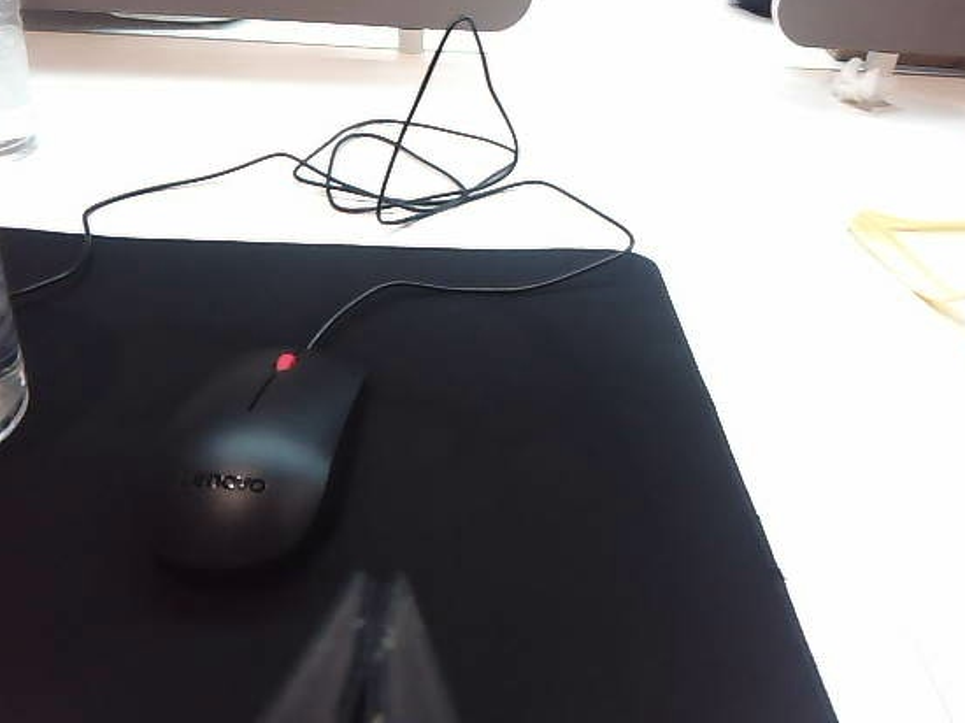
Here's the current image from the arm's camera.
How far is the mouse laterally from where the fingertips are?
Answer:
left: 60 mm
How far does the camera sit from the mouse?
Answer:
255 mm
